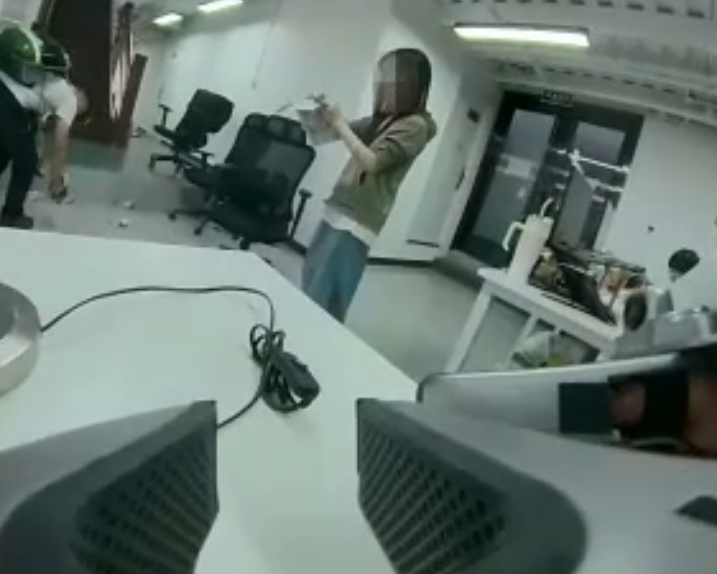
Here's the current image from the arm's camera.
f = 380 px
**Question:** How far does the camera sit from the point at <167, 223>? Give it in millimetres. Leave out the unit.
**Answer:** 2793

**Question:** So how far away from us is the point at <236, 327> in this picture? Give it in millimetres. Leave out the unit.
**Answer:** 443

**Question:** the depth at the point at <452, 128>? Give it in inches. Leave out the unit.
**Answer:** 156.8

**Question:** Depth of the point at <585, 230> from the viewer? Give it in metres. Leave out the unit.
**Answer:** 2.107

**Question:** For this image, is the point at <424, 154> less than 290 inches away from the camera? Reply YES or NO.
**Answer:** YES

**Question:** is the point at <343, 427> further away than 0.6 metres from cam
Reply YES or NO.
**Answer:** NO

